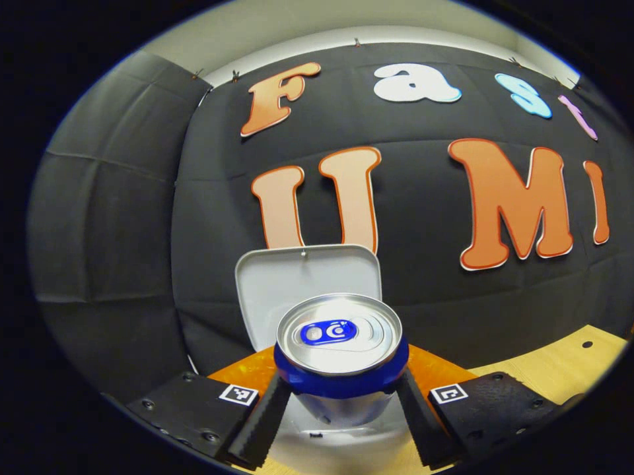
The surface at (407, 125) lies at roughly 16.1 in from the camera.
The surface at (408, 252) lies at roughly 16.5 in from the camera.
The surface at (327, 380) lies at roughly 2.9 in from the camera.
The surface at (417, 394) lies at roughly 2.4 in from the camera.
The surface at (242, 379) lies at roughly 3.1 in from the camera.
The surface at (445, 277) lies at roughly 15.4 in from the camera.
